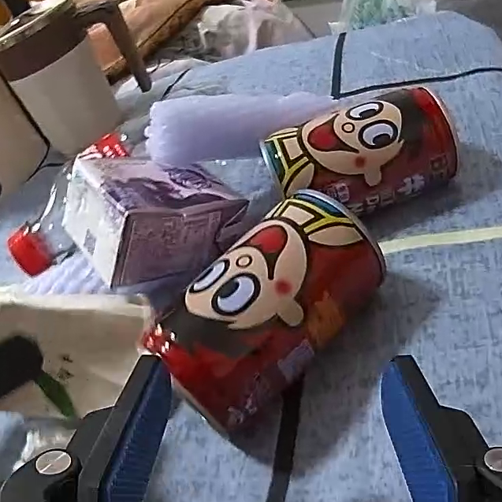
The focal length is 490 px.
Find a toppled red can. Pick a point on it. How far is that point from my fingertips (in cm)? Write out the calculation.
Where the fingertips would meet: at (276, 381), depth ~ 12.9 cm
Toppled red can: at (276, 309), depth ~ 15.4 cm
Forward = object depth - fingertip depth = 15.4 - 12.9 = 2.5 cm
Right of the fingertips ~ 0.0 cm
Down from the fingertips ~ -1.7 cm
Distance = sqrt(forward**2 + right**2 + down**2) = sqrt(2.5**2 + 0.0**2 + (-1.7)**2) = 3.0 cm
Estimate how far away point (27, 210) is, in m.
0.365
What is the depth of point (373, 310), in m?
0.189
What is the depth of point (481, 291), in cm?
17.8
